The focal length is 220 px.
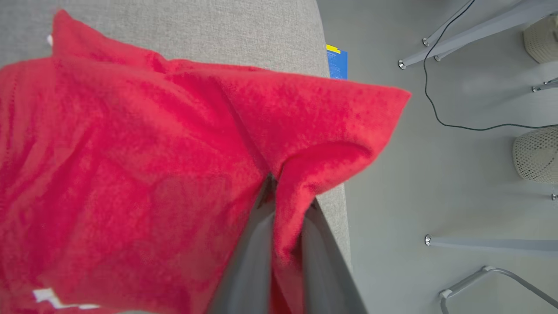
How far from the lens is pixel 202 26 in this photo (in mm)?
192

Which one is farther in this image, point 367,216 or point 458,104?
point 458,104

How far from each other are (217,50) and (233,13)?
0.047 meters

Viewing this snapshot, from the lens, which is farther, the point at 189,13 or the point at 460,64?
the point at 460,64

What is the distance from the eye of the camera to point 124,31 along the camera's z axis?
165 mm

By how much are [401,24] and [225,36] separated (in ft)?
3.647

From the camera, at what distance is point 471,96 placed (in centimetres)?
105.1

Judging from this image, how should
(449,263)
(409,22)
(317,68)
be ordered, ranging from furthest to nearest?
(409,22) → (449,263) → (317,68)

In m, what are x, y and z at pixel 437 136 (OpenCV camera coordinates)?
(0.719, -0.089, 0.944)

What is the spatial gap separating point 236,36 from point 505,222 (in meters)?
1.516

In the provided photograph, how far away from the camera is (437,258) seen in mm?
864

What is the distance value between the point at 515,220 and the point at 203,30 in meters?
1.677

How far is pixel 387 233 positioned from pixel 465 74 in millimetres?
928

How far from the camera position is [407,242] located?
0.824 meters

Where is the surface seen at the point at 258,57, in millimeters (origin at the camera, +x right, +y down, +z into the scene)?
(-19, -97, 212)

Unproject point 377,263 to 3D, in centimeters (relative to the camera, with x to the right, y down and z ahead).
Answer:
(36.7, 39.3, 77.1)

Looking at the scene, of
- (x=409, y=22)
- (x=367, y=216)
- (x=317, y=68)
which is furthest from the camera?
(x=409, y=22)

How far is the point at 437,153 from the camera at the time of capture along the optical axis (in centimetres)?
93.4

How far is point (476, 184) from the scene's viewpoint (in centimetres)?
99.1

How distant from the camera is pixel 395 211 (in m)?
0.821

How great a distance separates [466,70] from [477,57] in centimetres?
12.7

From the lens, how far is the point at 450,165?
3.121ft

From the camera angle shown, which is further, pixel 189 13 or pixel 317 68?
pixel 317 68
